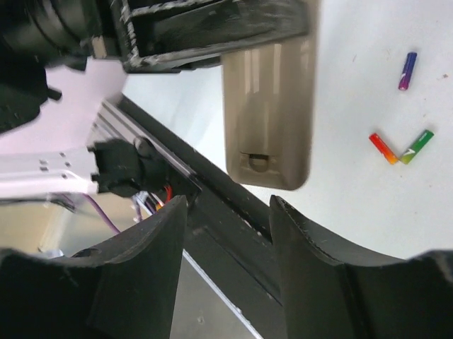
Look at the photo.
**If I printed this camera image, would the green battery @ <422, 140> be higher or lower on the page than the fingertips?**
Higher

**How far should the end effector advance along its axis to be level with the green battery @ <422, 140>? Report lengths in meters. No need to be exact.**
About 0.14m

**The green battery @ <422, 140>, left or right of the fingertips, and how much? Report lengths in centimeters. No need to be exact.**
22cm to the right

